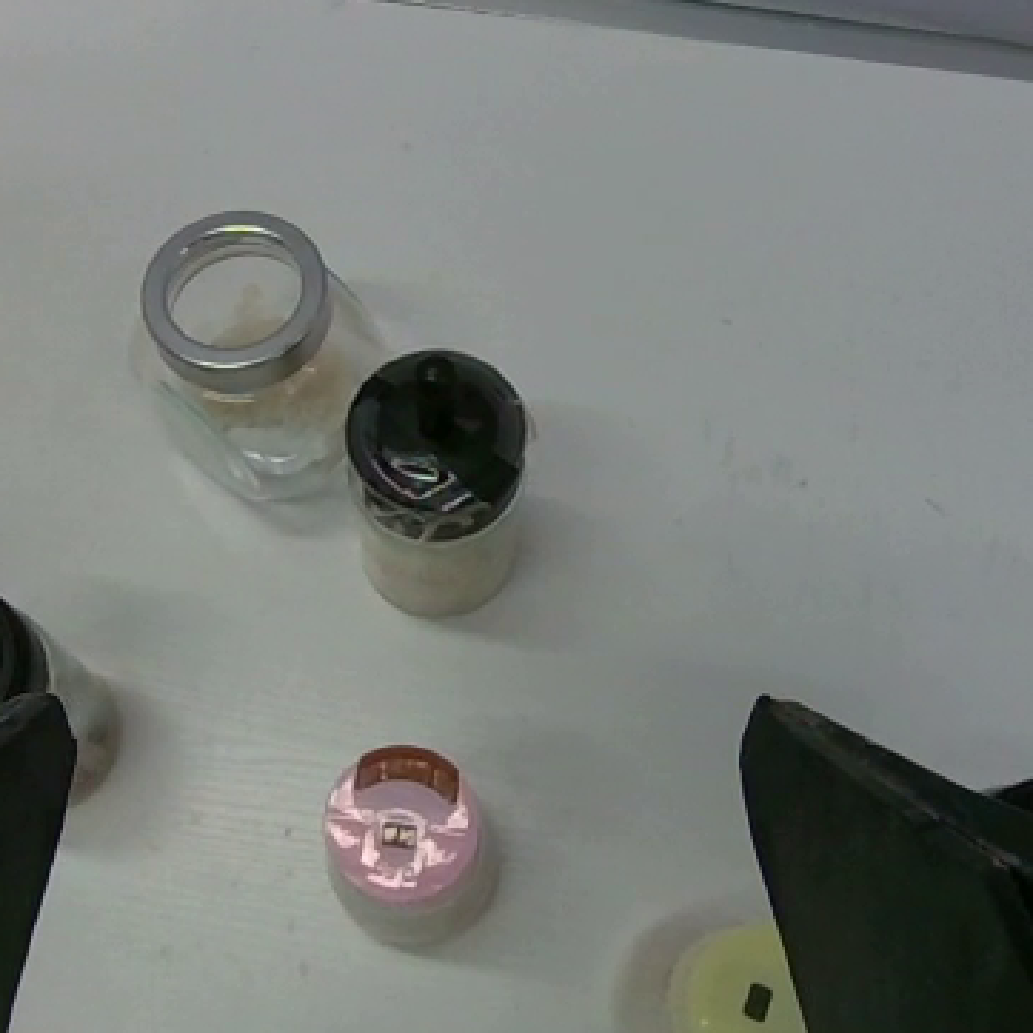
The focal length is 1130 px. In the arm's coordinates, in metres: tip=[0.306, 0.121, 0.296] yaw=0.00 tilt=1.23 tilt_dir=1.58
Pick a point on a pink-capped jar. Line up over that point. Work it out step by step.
Pink-capped jar: pixel (412, 846)
Spot straight below the gripper: (431, 870)
Offset right in the image ≈ -0.005 m
Offset up in the image ≈ 0.007 m
Image right, in the arm's axes = (cos(yaw), sin(yaw)) = (cos(0.00), sin(0.00)) = (1.000, 0.000)
Image up, in the arm's axes = (-sin(yaw), cos(yaw)) = (0.000, 1.000)
Move = offset right × image right + offset up × image up = -0.005 × (1.000, 0.000) + 0.007 × (0.000, 1.000) = (-0.005, 0.007) m
Goal = tip + move = (0.306, 0.121) + (-0.005, 0.007) = (0.301, 0.128) m
Distance to move = √((-0.005)² + 0.007²) = 0.009 m
Lined up before the move (within 0.02 m)? 0.009 < 0.02, so yes
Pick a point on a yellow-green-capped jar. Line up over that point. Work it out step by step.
Yellow-green-capped jar: pixel (743, 1000)
Spot straight below the gripper: (431, 870)
Offset right in the image ≈ 0.087 m
Offset up in the image ≈ -0.036 m
Image right, in the arm's axes = (cos(yaw), sin(yaw)) = (cos(0.00), sin(0.00)) = (1.000, 0.000)
Image up, in the arm's axes = (-sin(yaw), cos(yaw)) = (0.000, 1.000)
Move = offset right × image right + offset up × image up = 0.087 × (1.000, 0.000) + (-0.036) × (0.000, 1.000) = (0.087, -0.036) m
Goal = tip + move = (0.306, 0.121) + (0.087, -0.036) = (0.393, 0.085) m
Distance to move = √(0.087² + (-0.036)²) = 0.094 m
Lined up before the move (within 0.02 m)? 0.094 ≥ 0.02, so no
